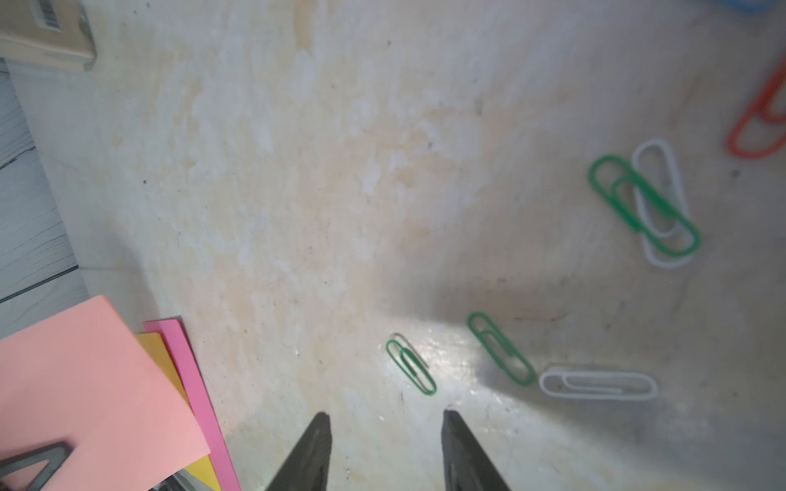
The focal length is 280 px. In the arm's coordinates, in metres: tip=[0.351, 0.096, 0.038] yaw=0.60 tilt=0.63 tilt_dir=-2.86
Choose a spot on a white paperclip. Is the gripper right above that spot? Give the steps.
White paperclip: at (596, 393)
Spot straight below the gripper: (424, 376)
Offset right in the image ≈ 0.055 m
Offset up in the image ≈ 0.018 m (measured in the arm's xy plane; from this camera angle, the point appears below the landing spot)
Image right, in the arm's axes = (cos(yaw), sin(yaw)) = (cos(0.60), sin(0.60)) = (0.825, 0.565)
Image up, in the arm's axes = (-sin(yaw), cos(yaw)) = (-0.565, 0.825)
Move = offset right · image right + offset up · image up = 0.055 · (0.825, 0.565) + 0.018 · (-0.565, 0.825) = (0.035, 0.046) m
Goal = tip + move = (0.351, 0.096) + (0.035, 0.046) = (0.386, 0.142) m
Distance to move = √(0.035² + 0.046²) = 0.058 m
Lined up (within 0.02 m)? 0.058 ≥ 0.02, so no
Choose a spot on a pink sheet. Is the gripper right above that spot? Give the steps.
Pink sheet: at (86, 391)
Spot straight below the gripper: (424, 376)
Offset right in the image ≈ -0.341 m
Offset up in the image ≈ -0.120 m
Image right, in the arm's axes = (cos(yaw), sin(yaw)) = (cos(0.60), sin(0.60)) = (0.825, 0.565)
Image up, in the arm's axes = (-sin(yaw), cos(yaw)) = (-0.565, 0.825)
Move = offset right · image right + offset up · image up = -0.341 · (0.825, 0.565) + (-0.120) · (-0.565, 0.825) = (-0.214, -0.292) m
Goal = tip + move = (0.351, 0.096) + (-0.214, -0.292) = (0.137, -0.196) m
Distance to move = √((-0.214)² + (-0.292)²) = 0.362 m
Lined up (within 0.02 m)? 0.362 ≥ 0.02, so no
